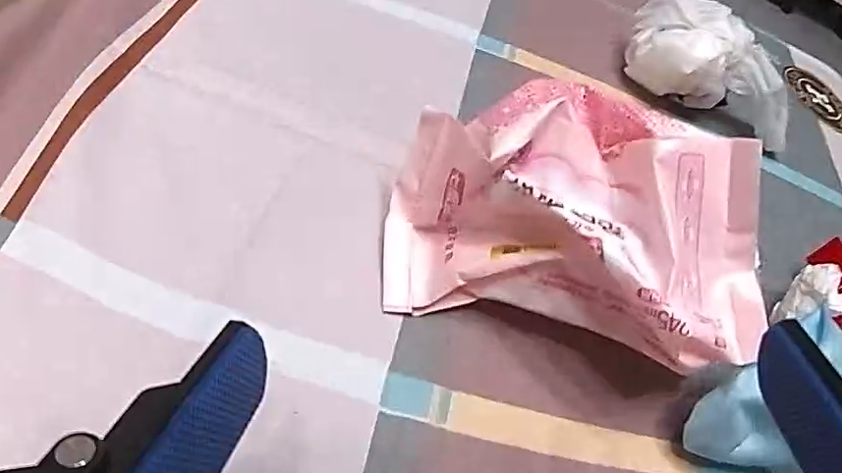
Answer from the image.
<question>In a horizontally flipped print of this photo, which half, right or left, should you tell a friend to check for the blue wad?</question>
<answer>left</answer>
<question>Measured horizontally, which side edge of the photo is a longer distance from the blue wad: left or right?</question>
<answer>left</answer>
<question>If you stood in front of the camera looking at it, would the white bag near (x=691, y=52) be on your left?</question>
<answer>yes</answer>
